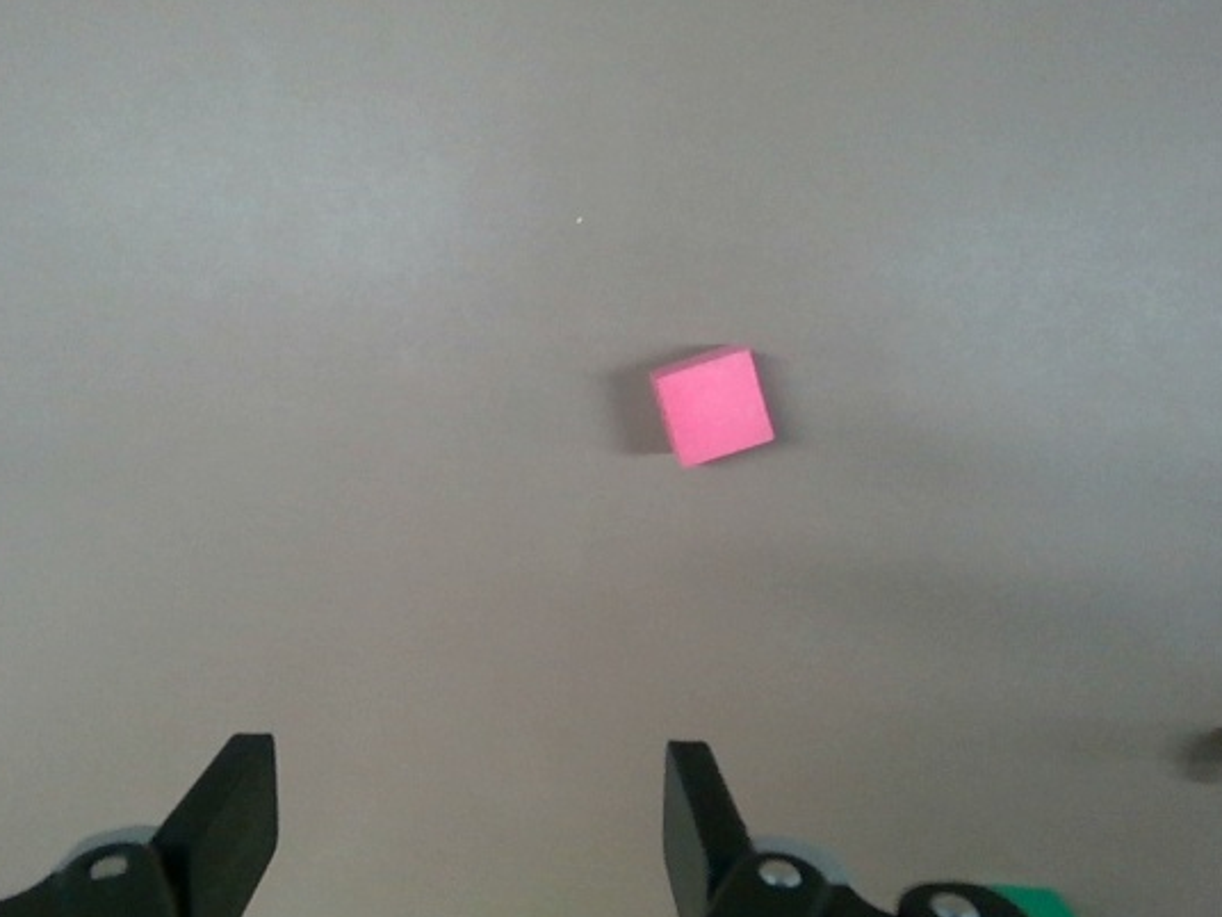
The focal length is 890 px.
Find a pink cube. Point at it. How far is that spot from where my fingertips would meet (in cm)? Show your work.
Where the fingertips would meet: at (469, 807), depth: about 16.4 cm
Pink cube: at (712, 404), depth: about 54.6 cm
Forward = object depth - fingertip depth = 54.6 - 16.4 = 38.2 cm
Right of the fingertips: about 12.6 cm
Down from the fingertips: about -10.4 cm
Distance = sqrt(forward^2 + right^2 + down^2) = sqrt(38.2^2 + 12.6^2 + (-10.4)^2) = 41.5 cm
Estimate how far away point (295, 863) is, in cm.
69.6
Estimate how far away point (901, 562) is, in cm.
61.6
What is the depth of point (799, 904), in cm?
10.6
